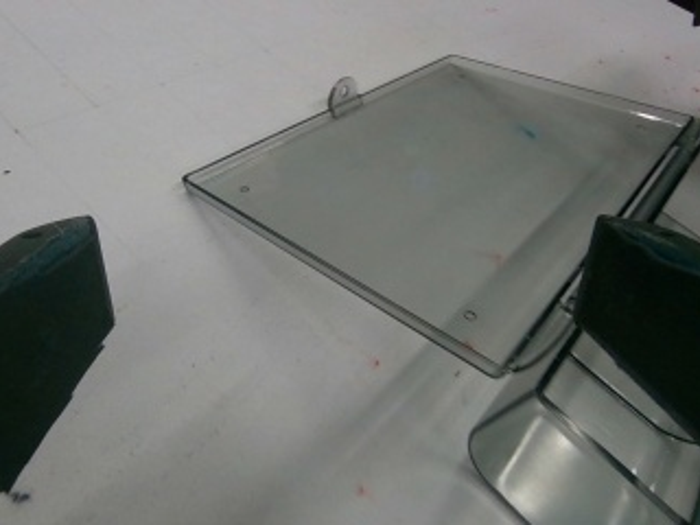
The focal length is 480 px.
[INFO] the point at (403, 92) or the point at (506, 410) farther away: point at (403, 92)
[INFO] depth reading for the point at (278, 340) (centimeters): 14.4
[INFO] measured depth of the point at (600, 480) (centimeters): 14.8
